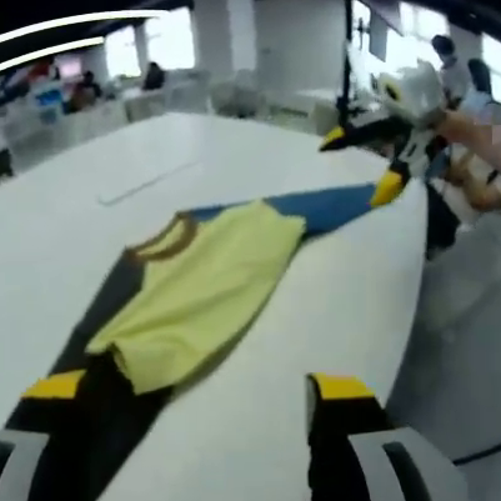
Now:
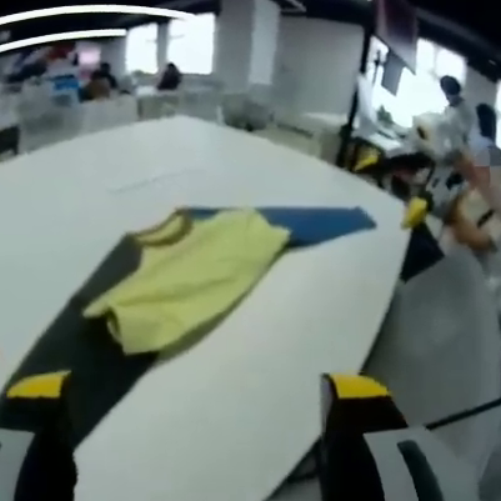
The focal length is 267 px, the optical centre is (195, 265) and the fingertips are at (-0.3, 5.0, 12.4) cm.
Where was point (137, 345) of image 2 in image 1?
[149, 383]
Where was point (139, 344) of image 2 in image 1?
[151, 380]
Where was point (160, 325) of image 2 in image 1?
[172, 354]
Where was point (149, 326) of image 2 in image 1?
[159, 358]
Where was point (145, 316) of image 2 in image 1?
[154, 346]
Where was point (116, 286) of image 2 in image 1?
[119, 313]
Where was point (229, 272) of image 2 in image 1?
[243, 279]
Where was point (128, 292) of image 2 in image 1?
[132, 319]
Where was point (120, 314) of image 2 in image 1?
[125, 348]
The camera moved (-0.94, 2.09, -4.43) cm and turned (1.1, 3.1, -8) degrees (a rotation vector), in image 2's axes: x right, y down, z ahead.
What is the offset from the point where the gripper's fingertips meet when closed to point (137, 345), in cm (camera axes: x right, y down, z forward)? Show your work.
Match in image 1: (149, 383)
Lens distortion: too large to triangulate
Depth ≈ 25.9 cm
Right of the camera ≈ -5.9 cm
Down from the camera ≈ 8.2 cm
Offset = (right, down, depth) - fingertips = (-5.9, 8.2, 25.9) - (-0.3, 5.0, 12.4) = (-5.6, 3.2, 13.5) cm
Between the fingers? no
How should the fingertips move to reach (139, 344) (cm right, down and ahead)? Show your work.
Match in image 1: (151, 380)
Lens distortion: too large to triangulate
Depth ≈ 26.1 cm
Right of the camera ≈ -5.8 cm
Down from the camera ≈ 8.0 cm
Offset = (right, down, depth) - fingertips = (-5.8, 8.0, 26.1) - (-0.3, 5.0, 12.4) = (-5.5, 3.0, 13.7) cm
Between the fingers? no
